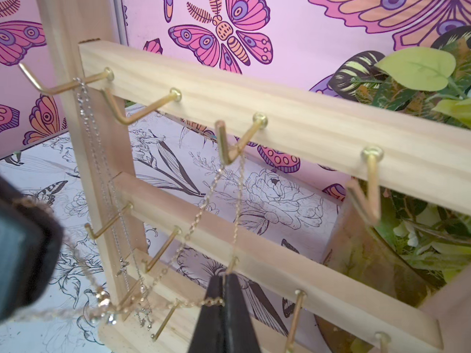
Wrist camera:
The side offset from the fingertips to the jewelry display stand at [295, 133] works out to 0.03 meters right.
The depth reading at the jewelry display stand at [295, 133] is 0.09 meters.
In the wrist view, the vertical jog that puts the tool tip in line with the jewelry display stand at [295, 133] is 0.05 meters up.
